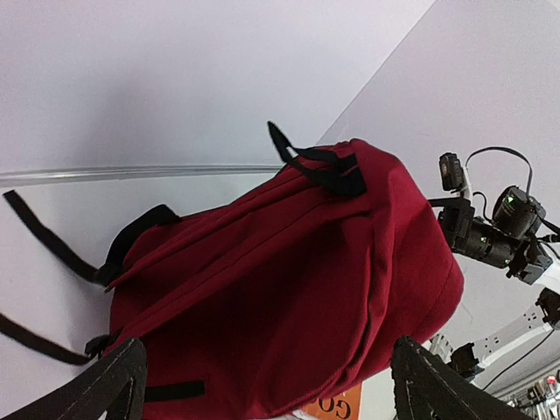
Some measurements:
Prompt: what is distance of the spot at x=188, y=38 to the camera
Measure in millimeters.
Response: It's roughly 439 millimeters from the lens.

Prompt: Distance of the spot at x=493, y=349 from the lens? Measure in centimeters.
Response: I'd say 49.1 centimeters.

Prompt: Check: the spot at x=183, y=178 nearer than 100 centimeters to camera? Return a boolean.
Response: true

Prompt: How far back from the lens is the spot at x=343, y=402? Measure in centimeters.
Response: Around 38.3 centimeters.

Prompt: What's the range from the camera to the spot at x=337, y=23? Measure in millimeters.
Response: The spot at x=337, y=23 sits about 588 millimeters away.

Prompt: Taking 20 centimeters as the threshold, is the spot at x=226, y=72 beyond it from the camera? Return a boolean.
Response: true

